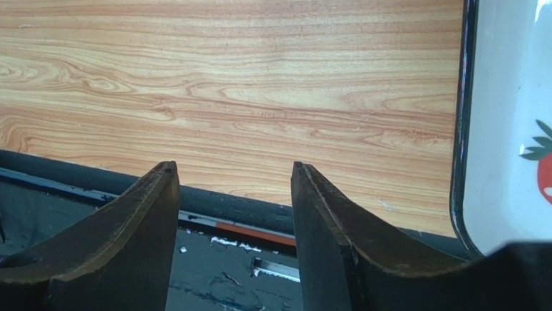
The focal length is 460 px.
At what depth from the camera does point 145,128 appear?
320 millimetres

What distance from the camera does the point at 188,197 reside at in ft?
1.145

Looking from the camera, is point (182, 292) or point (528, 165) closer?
point (528, 165)

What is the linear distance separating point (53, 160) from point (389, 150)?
0.306 m

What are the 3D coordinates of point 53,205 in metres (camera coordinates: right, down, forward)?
(-0.209, 0.047, 0.417)

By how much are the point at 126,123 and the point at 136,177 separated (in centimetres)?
5.7

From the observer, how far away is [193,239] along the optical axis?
35.1 cm

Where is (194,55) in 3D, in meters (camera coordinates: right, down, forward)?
(-0.050, -0.061, 0.272)

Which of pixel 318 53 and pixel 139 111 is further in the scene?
pixel 139 111

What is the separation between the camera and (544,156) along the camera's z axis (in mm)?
215

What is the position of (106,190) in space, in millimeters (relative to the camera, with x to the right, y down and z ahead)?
(-150, 31, 398)

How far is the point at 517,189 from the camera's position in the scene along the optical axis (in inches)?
8.91

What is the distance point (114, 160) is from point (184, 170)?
68 mm

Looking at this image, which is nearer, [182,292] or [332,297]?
[332,297]

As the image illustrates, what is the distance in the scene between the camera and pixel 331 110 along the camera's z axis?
0.826 ft

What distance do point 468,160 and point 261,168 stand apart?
0.123 m

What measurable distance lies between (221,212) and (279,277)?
2.44 inches

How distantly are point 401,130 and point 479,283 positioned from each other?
0.207m

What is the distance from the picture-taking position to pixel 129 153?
34.0 cm

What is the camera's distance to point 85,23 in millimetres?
297

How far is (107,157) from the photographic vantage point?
13.91 inches

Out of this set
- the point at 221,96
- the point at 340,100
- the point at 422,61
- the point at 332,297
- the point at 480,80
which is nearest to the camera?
the point at 332,297

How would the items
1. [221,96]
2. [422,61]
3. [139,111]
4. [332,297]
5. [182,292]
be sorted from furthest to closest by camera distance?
1. [182,292]
2. [139,111]
3. [221,96]
4. [422,61]
5. [332,297]
